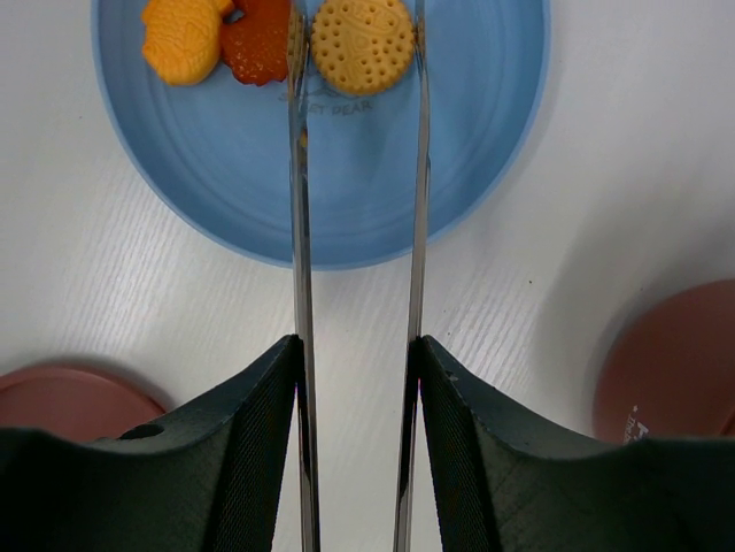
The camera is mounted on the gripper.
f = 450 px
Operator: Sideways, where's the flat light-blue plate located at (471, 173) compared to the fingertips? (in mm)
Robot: 54 mm right
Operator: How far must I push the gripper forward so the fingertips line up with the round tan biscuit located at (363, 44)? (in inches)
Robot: 5.3 in
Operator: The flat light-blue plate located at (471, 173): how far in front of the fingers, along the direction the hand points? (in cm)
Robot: 9.8 cm
